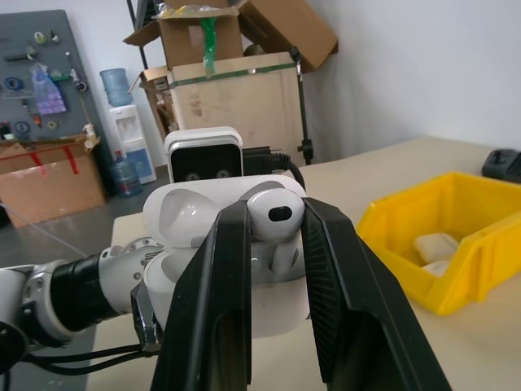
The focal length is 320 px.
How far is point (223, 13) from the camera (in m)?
0.942
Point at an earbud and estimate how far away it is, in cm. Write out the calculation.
Location: (274, 219)
Opposite edges: (272, 189), (287, 270)
Size in the image = sqrt((287 - 272)^2 + (270 - 189)^2) = 82 px
True size: about 2.6 cm
Depth = focal length * true size / size in the image = 320 * 2.6 / 82 = 10.1 cm
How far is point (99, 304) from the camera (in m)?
0.245
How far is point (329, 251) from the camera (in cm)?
6.9
